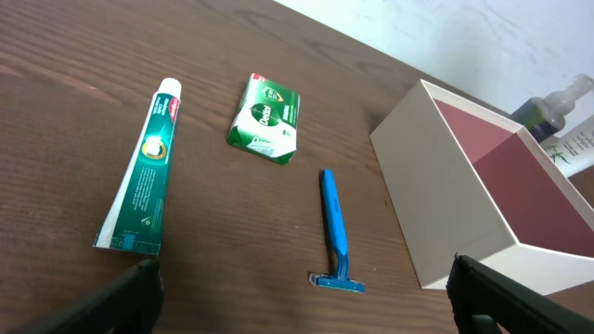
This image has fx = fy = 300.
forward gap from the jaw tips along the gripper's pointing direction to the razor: 3 in
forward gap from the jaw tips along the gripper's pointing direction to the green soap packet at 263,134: 7 in
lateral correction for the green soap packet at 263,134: left
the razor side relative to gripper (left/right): right
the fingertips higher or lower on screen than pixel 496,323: higher
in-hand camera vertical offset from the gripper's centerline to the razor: 4 in down
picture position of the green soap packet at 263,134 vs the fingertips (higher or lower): higher
